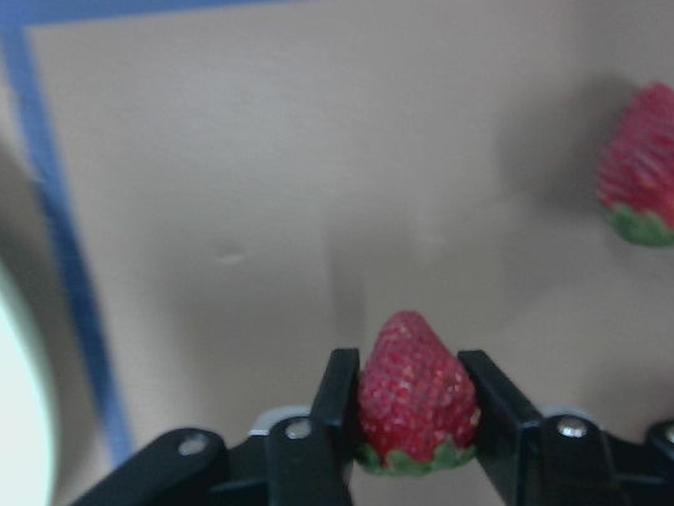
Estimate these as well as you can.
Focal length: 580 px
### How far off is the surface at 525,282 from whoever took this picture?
0.165 m

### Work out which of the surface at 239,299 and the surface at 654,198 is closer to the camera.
the surface at 654,198

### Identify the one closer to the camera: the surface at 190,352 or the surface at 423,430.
the surface at 423,430

